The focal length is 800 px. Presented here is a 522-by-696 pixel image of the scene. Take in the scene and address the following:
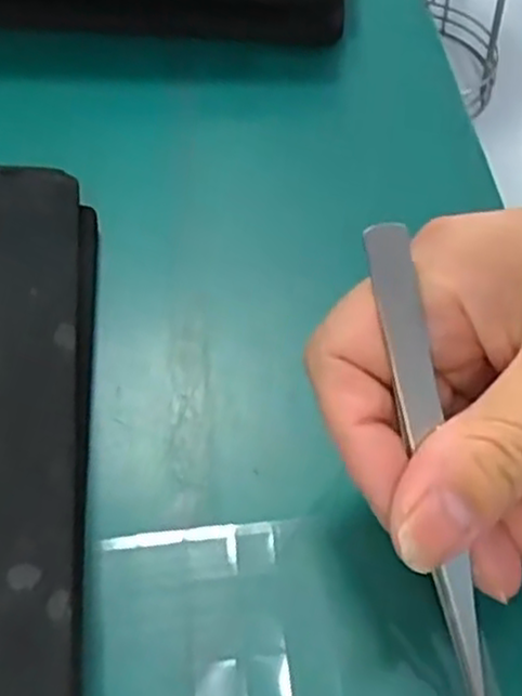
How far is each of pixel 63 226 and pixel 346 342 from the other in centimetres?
10.9

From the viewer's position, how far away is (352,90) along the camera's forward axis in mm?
324

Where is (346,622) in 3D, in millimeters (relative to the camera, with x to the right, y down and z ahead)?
(21, 68, 208)

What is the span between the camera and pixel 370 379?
0.18 metres

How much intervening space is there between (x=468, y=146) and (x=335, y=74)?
0.07m

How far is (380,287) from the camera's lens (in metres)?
0.18

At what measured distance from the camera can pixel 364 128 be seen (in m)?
0.32

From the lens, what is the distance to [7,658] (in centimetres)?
17.8

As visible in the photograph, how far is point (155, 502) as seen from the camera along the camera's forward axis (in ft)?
0.73

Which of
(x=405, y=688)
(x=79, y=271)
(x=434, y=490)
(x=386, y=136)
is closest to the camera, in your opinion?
(x=434, y=490)

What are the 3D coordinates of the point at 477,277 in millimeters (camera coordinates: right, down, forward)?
(50, -16, 181)

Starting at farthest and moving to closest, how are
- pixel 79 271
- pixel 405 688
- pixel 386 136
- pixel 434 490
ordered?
pixel 386 136
pixel 79 271
pixel 405 688
pixel 434 490

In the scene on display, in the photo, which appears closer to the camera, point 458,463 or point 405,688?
point 458,463

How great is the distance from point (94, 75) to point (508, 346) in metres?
0.22

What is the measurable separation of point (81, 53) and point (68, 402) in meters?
0.18

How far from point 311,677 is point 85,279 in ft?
0.42

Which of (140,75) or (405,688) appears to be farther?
(140,75)

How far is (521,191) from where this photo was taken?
58.06 inches

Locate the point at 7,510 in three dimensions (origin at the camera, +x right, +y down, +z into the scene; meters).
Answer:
(-0.059, 0.037, 0.195)

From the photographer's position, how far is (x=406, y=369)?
18.4 cm

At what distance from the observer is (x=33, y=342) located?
0.22m
